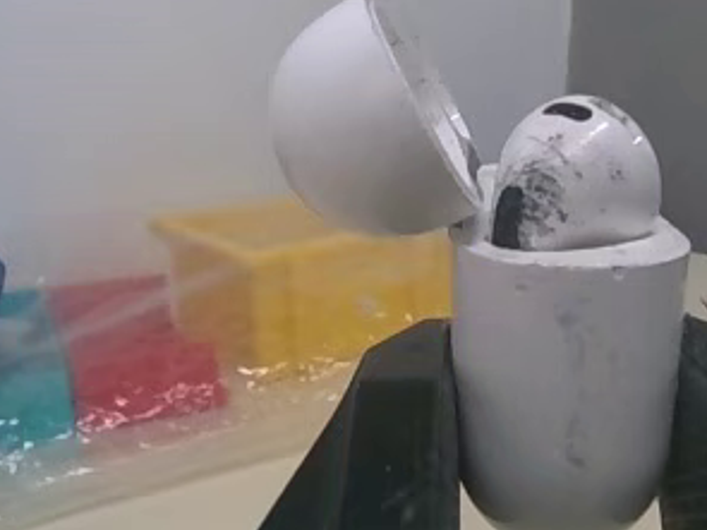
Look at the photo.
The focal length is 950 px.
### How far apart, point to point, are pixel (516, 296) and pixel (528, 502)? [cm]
1.8 centimeters

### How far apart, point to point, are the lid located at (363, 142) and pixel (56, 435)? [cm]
39.3 centimeters

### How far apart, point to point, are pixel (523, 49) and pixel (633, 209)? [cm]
87.5 centimeters

